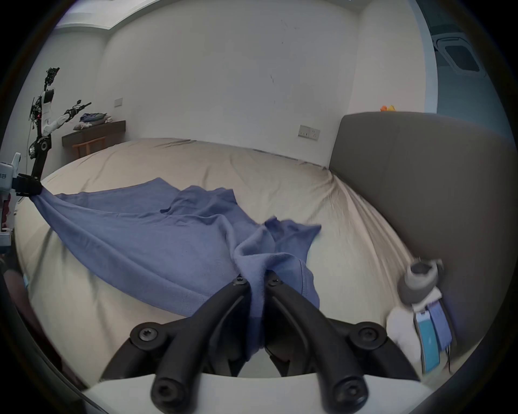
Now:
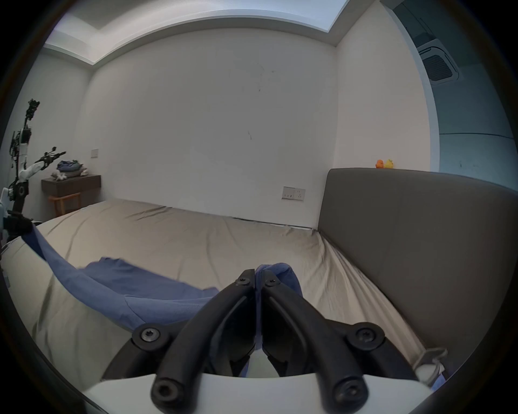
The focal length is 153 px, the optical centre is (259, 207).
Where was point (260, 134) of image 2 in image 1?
[281, 79]
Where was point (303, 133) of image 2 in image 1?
[320, 81]
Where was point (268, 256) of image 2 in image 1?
[282, 171]
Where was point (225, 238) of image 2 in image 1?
[246, 158]
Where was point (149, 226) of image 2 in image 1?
[178, 150]
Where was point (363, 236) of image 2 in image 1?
[365, 166]
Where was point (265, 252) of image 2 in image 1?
[280, 169]
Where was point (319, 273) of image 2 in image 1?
[325, 188]
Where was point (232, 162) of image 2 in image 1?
[255, 101]
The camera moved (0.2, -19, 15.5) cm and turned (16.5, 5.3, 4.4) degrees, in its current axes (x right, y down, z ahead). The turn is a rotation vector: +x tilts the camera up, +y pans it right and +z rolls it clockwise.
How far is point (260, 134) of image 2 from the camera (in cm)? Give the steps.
Same point in image 1: (281, 79)
Lens distortion: too large to triangulate
Estimated depth ≈ 103.7 cm
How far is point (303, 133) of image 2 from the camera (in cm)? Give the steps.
Same point in image 1: (320, 81)
Lens distortion: too large to triangulate
Estimated depth ≈ 103.9 cm
